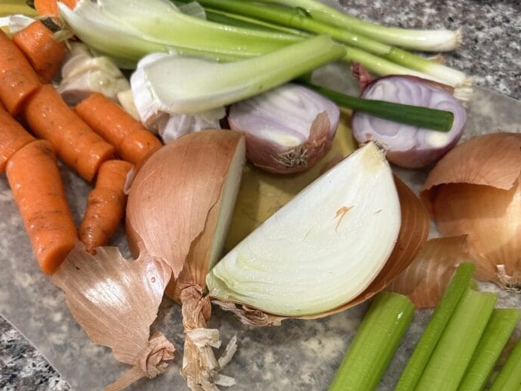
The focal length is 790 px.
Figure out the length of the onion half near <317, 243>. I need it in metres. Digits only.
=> 0.083
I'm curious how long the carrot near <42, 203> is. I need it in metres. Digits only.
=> 0.057
